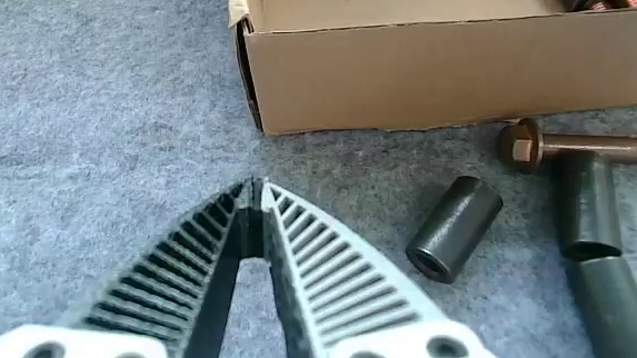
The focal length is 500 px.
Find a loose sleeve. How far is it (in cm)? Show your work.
Location: (456, 229)
Opposite edges: (423, 273), (483, 182)
Apparent size = sqrt((483 - 423)^2 + (273 - 182)^2) = 109 px
Physical size: about 3.8 cm
Distance = focal length * physical size / apparent size = 500 * 3.8 / 109 = 17.4 cm
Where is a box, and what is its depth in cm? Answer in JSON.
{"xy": [404, 72], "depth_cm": 17.3}
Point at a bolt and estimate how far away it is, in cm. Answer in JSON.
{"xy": [570, 143], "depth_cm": 18.6}
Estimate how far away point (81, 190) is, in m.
0.199
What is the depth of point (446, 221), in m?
0.169
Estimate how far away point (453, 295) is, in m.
0.167
